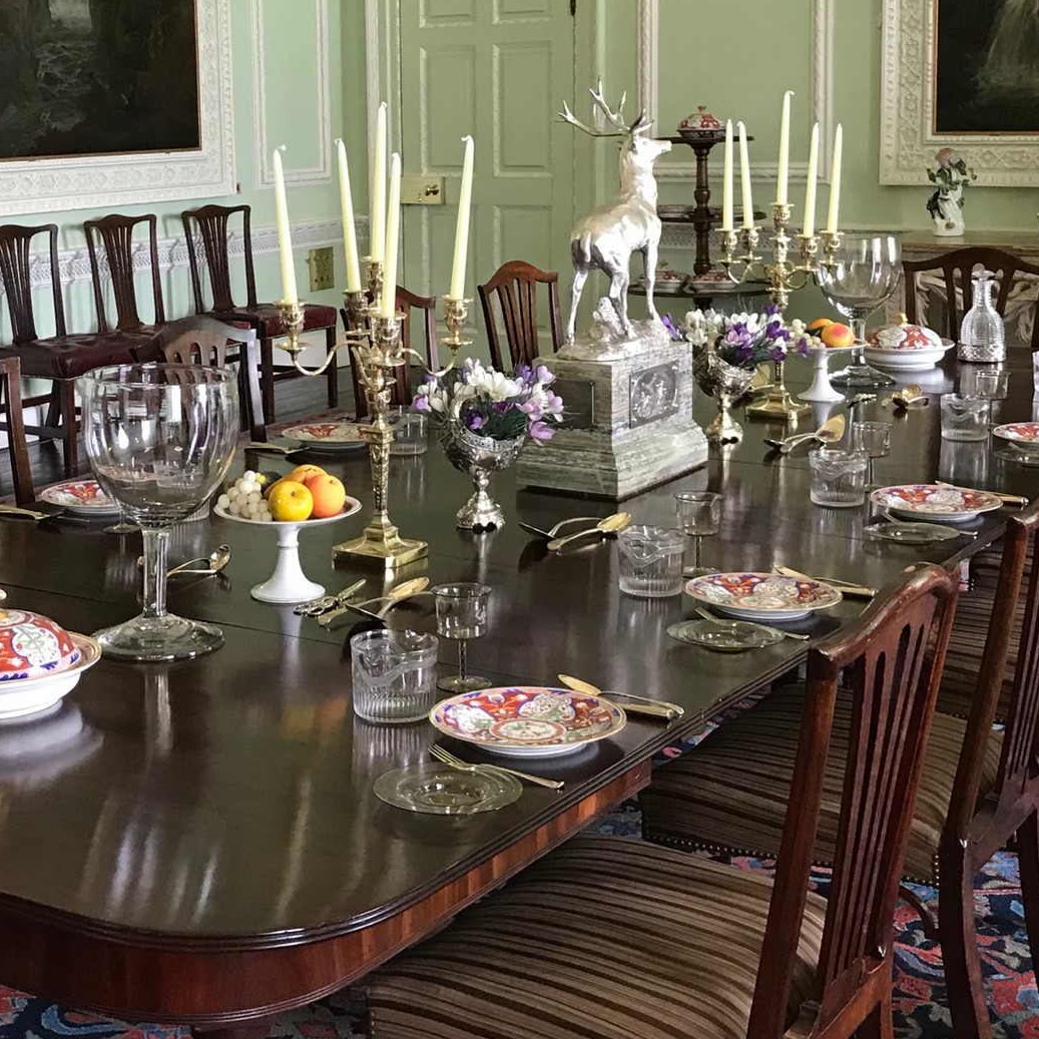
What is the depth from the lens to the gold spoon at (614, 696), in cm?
219.9
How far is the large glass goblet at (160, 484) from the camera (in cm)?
244.1
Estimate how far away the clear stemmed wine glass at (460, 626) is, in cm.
250.4
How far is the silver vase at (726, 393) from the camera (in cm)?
385.9
